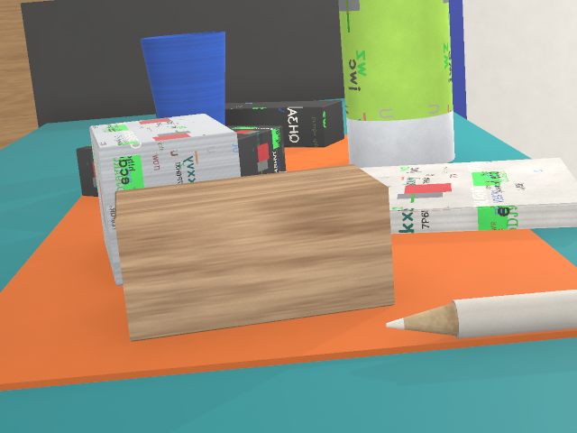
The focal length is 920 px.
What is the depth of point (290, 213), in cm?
40.3
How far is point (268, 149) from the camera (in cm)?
74.0
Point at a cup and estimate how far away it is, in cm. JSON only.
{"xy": [187, 74], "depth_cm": 82.9}
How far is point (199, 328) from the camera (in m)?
0.407
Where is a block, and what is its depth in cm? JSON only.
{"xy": [253, 250], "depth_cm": 40.3}
